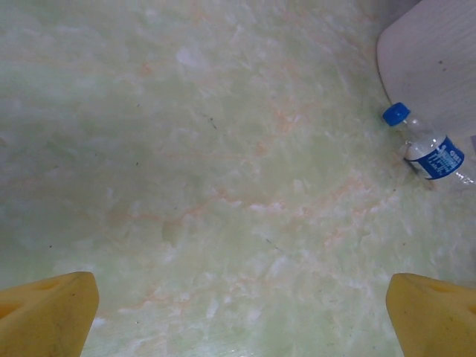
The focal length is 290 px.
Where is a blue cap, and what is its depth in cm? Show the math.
Pixel: (397, 113)
Endpoints: (389, 107), (403, 121)
Size in the image = √((403 - 389)² + (121 - 107)²) = 20 px
Real size ≈ 2.5 cm
Depth = focal length × real size / size in the image = 290 × 2.5 / 20 = 36.2 cm
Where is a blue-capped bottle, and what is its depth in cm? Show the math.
Pixel: (439, 161)
Endpoints: (388, 109), (466, 189)
Size in the image = √((466 - 388)² + (189 - 109)²) = 112 px
Real size ≈ 15.6 cm
Depth = focal length × real size / size in the image = 290 × 15.6 / 112 = 40.4 cm
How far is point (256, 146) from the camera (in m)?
0.281
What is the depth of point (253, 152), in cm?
27.7
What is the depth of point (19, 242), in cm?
16.7
